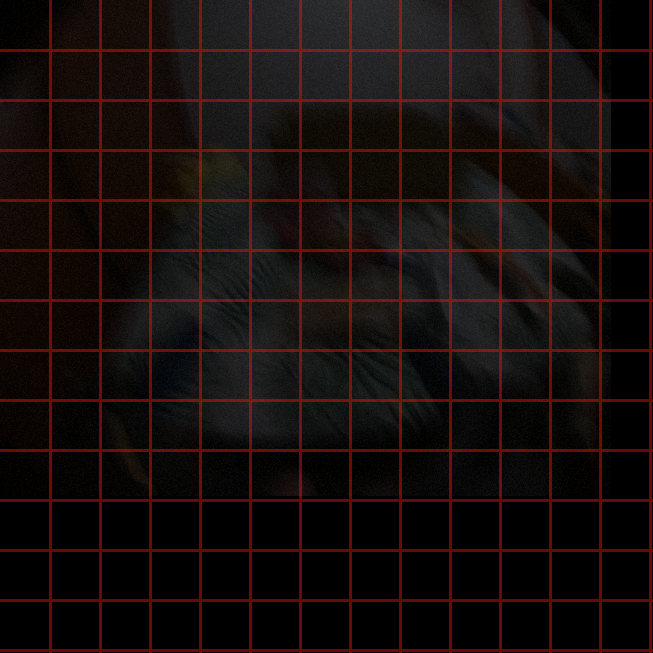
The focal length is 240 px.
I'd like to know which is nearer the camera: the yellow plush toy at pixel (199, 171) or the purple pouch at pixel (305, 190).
the purple pouch
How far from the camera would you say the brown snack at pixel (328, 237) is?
about 23.8 centimetres
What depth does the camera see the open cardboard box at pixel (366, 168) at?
about 30.3 centimetres
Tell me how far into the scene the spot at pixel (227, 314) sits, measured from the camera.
about 21.2 centimetres
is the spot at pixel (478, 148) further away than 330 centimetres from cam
no
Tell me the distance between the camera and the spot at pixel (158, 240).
about 73.0 centimetres
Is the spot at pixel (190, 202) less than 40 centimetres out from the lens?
no
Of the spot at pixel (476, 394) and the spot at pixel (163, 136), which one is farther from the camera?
the spot at pixel (163, 136)
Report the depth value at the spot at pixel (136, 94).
about 56.4 centimetres
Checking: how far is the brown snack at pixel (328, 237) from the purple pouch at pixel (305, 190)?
about 7.4 centimetres
